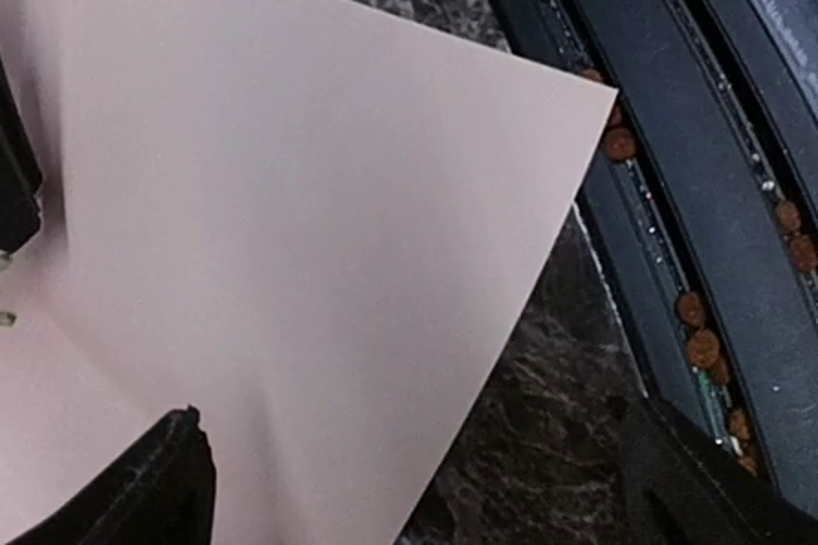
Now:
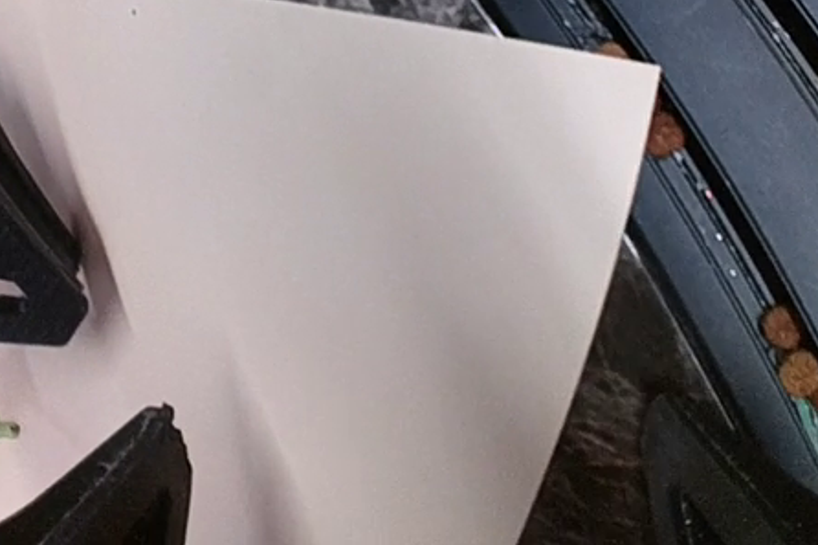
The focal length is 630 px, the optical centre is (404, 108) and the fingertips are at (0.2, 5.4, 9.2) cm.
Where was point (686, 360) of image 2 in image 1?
[611, 316]
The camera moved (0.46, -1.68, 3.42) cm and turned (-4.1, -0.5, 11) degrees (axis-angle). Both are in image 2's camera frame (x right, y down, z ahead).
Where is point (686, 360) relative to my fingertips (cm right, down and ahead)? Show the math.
Same point in image 1: (611, 316)
Lens distortion: too large to triangulate
Depth: about 9.6 cm
Right of the camera: about 4.9 cm
Down from the camera: about 4.4 cm
Offset = (right, down, depth) - fingertips = (4.9, 4.4, 9.6) - (0.2, 5.4, 9.2) = (4.7, -1.0, 0.4) cm
Is that point where the fingertips would close? maybe
